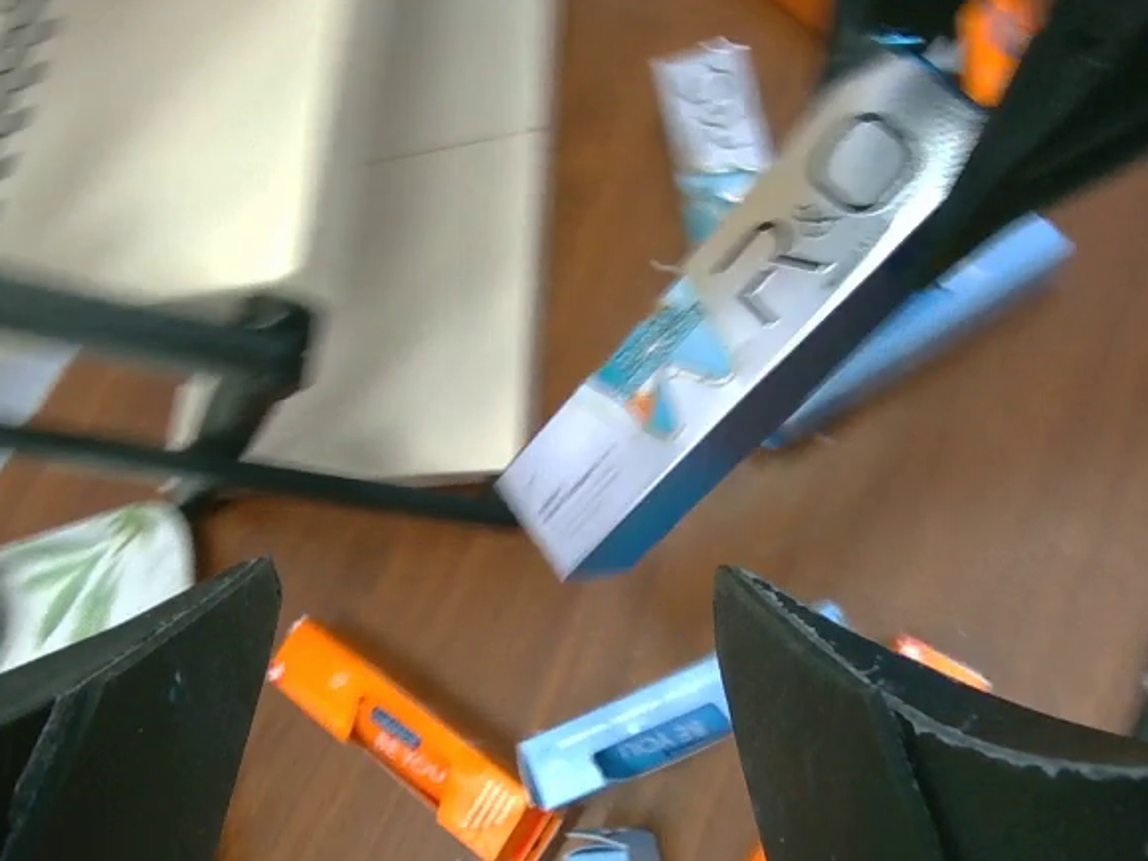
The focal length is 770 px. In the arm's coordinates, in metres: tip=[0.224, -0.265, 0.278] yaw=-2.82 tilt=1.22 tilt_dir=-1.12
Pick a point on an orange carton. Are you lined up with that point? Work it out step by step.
Orange carton: at (479, 804)
Spot straight below the gripper: (679, 670)
Error right in the picture ≈ -0.097 m
Error up in the picture ≈ -0.058 m
Picture right, in the arm's axes = (cos(yaw), sin(yaw)) = (cos(-2.82), sin(-2.82)) = (-0.949, -0.316)
Picture up, in the arm's axes = (-sin(yaw), cos(yaw)) = (0.316, -0.949)
Move = error right * picture right + error up * picture up = -0.097 * (-0.949, -0.316) + (-0.058) * (0.316, -0.949) = (0.074, 0.086) m
New position = tip + move = (0.224, -0.265) + (0.074, 0.086) = (0.298, -0.179) m
Distance to move = sqrt(0.074^2 + 0.086^2) = 0.113 m
Lined up (within 0.02 m)? 0.113 >= 0.02, so no
